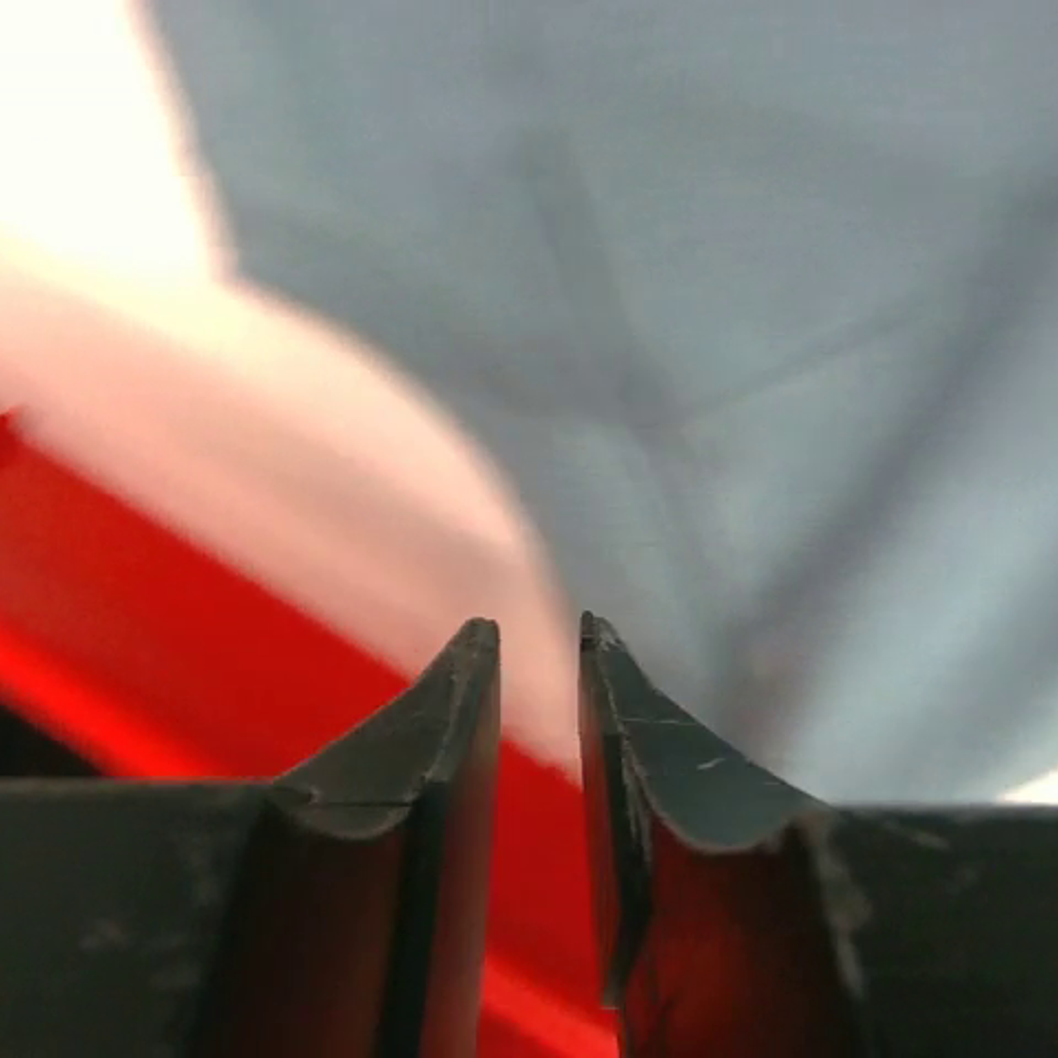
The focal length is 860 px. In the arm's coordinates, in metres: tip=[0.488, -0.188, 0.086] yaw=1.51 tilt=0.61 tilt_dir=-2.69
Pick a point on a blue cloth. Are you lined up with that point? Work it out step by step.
Blue cloth: at (873, 331)
Where the gripper would land, going straight down: (621, 531)
Gap right in the picture ≈ 0.049 m
Gap up in the picture ≈ 0.048 m
Picture right, in the arm's axes = (cos(yaw), sin(yaw)) = (cos(1.51), sin(1.51)) = (0.061, 0.998)
Picture up, in the arm's axes = (-sin(yaw), cos(yaw)) = (-0.998, 0.061)
Move = gap right × picture right + gap up × picture up = 0.049 × (0.061, 0.998) + 0.048 × (-0.998, 0.061) = (-0.045, 0.052) m
Goal = tip + move = (0.488, -0.188) + (-0.045, 0.052) = (0.443, -0.136) m
Length of the move = √((-0.045)² + 0.052²) = 0.069 m
Lined up (within 0.02 m)? 0.069 ≥ 0.02, so no
